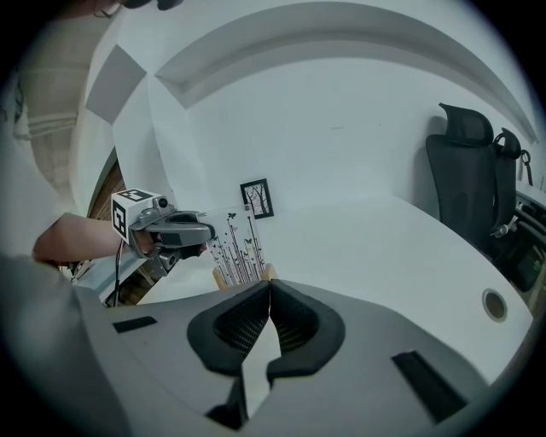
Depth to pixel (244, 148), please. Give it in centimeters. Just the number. 46
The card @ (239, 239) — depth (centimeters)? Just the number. 17
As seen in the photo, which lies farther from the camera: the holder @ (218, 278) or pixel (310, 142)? pixel (310, 142)
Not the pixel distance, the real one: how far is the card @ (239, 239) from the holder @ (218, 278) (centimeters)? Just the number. 10
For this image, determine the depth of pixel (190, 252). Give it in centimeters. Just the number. 21
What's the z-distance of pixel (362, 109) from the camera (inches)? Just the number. 13
